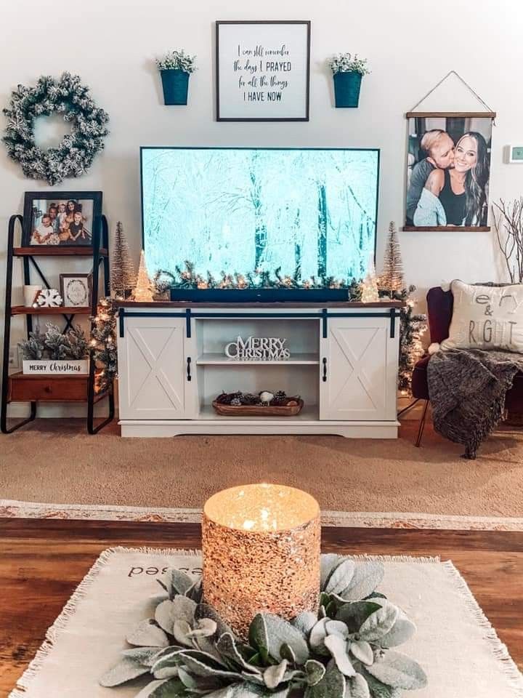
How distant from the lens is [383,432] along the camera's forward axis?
11.8 feet

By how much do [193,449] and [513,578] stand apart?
2596mm

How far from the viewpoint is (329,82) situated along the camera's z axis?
3857mm

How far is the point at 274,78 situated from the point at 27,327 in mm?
2166

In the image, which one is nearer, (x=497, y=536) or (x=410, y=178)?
(x=497, y=536)

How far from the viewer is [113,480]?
287cm

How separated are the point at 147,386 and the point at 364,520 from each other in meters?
1.65

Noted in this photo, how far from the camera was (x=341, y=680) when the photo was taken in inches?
23.5

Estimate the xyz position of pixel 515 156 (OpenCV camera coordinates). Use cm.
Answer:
(153, -116, 387)

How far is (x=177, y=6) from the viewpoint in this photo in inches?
150

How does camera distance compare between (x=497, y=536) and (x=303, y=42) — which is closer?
(x=497, y=536)

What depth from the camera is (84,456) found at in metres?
3.26

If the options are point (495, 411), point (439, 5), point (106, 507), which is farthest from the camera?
point (439, 5)

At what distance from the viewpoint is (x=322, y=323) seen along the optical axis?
3561mm

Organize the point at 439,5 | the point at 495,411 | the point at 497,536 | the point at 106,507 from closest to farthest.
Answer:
the point at 497,536, the point at 106,507, the point at 495,411, the point at 439,5

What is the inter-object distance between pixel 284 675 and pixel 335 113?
12.2 feet

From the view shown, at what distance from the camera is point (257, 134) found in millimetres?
3912

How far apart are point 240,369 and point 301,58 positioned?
1.91m

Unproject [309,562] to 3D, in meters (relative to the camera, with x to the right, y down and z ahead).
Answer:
(0.05, 0.23, 0.68)

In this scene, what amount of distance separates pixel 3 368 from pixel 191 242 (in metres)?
1.33

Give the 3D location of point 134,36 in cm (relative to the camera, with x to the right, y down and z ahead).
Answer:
(-76, -187, 385)

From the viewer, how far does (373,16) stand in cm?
379

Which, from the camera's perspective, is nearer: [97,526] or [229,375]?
[97,526]
